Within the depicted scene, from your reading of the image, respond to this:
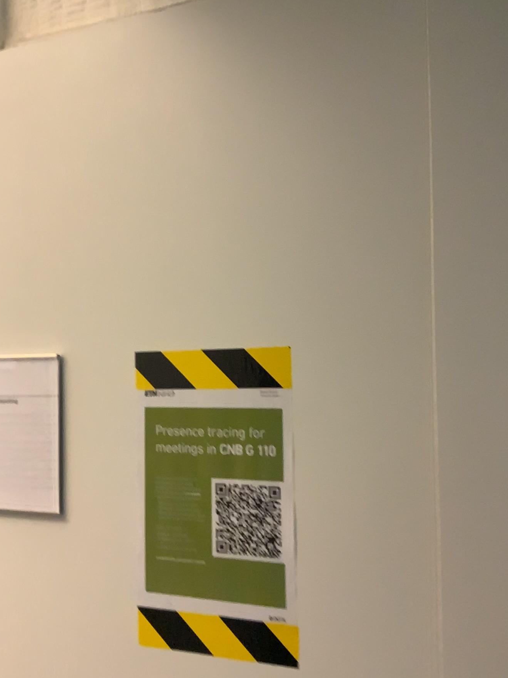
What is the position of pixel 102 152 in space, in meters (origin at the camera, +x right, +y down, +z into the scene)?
(-0.20, -0.25, 0.82)

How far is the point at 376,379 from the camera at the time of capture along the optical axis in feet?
2.27

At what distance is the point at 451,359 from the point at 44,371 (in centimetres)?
53

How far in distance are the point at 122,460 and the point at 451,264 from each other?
47 cm

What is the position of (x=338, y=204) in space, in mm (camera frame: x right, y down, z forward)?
(98, -155, 714)

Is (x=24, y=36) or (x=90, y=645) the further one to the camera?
(x=24, y=36)

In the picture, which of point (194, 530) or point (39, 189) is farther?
point (39, 189)

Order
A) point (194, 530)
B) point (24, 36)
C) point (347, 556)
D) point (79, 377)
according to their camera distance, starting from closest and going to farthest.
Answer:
point (347, 556)
point (194, 530)
point (79, 377)
point (24, 36)

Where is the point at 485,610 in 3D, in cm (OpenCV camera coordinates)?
(24, 28, 65)

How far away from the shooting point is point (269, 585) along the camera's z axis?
2.39ft

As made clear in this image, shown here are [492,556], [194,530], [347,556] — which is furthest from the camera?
[194,530]

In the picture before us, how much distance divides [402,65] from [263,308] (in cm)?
31

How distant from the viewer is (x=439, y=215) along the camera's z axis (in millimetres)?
674

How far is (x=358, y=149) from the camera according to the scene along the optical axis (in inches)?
27.8

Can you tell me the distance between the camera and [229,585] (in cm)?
75

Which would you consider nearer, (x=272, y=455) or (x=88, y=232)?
(x=272, y=455)

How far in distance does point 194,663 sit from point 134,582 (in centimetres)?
12

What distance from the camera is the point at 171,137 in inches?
31.0

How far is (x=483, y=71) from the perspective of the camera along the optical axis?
665 mm

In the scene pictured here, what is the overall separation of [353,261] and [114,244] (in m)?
0.32

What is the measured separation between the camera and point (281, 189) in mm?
739

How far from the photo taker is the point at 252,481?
2.43 ft

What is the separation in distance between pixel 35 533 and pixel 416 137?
70 centimetres
